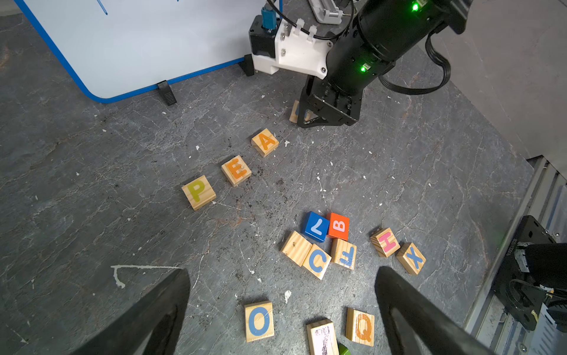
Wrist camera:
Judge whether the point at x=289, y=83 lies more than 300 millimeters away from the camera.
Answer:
Yes.
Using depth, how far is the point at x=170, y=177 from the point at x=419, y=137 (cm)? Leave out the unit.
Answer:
45.6
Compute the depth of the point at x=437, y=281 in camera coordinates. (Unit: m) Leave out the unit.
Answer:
0.299
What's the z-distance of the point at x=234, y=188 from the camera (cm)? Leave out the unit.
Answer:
27.1
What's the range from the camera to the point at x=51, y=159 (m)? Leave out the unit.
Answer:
0.229
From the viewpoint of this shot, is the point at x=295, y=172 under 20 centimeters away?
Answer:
No.
